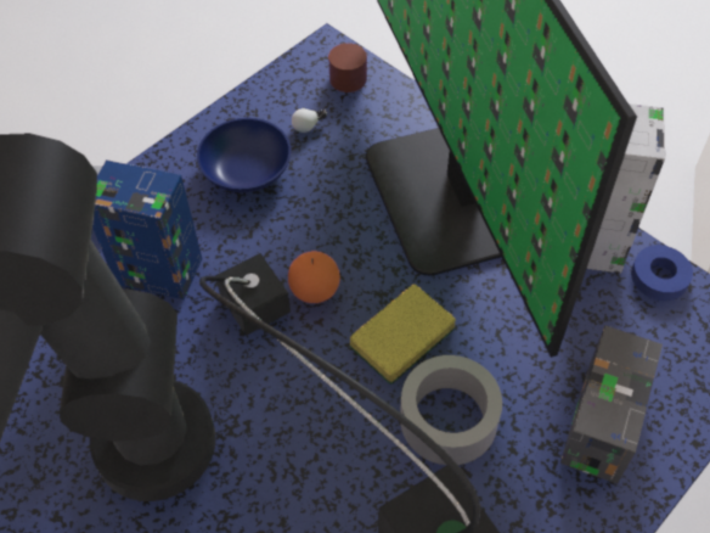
The distance from the bowl located at (243, 155) to the monitor located at (492, 101) is 41.5 cm.
Between the bowl located at (243, 155) and the monitor located at (492, 101), the object deeper in the scene is the bowl.
The camera is separated from the point at (654, 57) by 247.7 cm.
The point at (185, 410) lies at roughly 101.1 cm from the camera.
As far as I can tell, the point at (607, 399) is 95.8 cm from the camera.
Of the point at (354, 57) and the point at (173, 215), the more remote from the camera is the point at (354, 57).
The range from the camera to the point at (44, 452) is 102.4 cm.
